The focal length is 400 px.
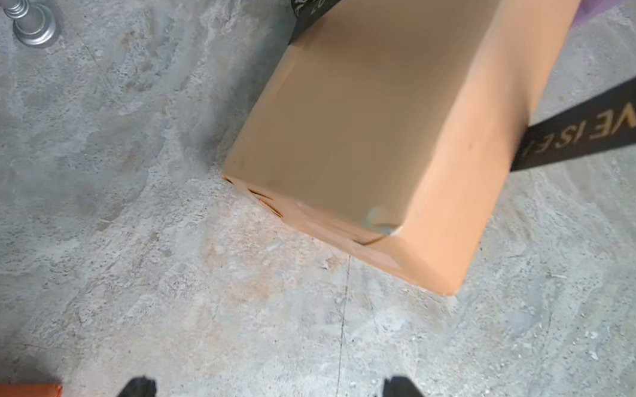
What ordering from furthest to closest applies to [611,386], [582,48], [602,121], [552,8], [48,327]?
[582,48] → [611,386] → [48,327] → [552,8] → [602,121]

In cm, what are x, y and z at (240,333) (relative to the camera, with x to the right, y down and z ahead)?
(-5.1, 8.1, 26.2)

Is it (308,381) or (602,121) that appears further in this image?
(308,381)

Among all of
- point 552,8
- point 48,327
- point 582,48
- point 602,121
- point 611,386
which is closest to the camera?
point 602,121

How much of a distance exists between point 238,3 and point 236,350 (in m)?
0.23

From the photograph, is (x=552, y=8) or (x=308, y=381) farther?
(x=308, y=381)

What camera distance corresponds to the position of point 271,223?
27.2cm

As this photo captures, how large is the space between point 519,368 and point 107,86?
0.33m

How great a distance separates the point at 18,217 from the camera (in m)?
0.24

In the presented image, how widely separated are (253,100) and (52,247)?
0.525ft

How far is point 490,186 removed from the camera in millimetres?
199

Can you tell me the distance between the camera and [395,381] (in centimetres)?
9.8

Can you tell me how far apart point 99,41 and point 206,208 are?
0.13m

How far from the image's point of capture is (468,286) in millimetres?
295

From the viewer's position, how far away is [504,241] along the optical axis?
0.30 m

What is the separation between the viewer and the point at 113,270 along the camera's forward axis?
249 mm

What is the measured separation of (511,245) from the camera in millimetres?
304

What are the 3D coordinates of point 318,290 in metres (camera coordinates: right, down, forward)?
(-0.002, 0.056, 0.274)

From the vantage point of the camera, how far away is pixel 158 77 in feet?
0.87

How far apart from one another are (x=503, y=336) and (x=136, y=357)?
0.24m

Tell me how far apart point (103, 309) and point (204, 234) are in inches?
3.02

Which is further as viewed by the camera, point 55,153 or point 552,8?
point 55,153

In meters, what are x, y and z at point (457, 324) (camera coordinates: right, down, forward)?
(0.090, 0.078, 0.291)
